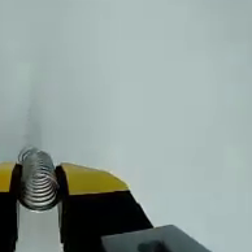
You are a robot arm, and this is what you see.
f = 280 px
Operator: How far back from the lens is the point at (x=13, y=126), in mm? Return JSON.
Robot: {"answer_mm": 189}
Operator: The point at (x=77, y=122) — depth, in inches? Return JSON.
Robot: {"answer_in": 8.3}
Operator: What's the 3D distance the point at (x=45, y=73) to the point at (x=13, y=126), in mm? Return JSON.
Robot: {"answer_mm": 49}
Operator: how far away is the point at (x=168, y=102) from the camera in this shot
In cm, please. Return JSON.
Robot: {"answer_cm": 24.7}
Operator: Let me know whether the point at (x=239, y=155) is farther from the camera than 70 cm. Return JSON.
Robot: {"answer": false}
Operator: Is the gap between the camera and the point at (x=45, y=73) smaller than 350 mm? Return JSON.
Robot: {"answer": true}
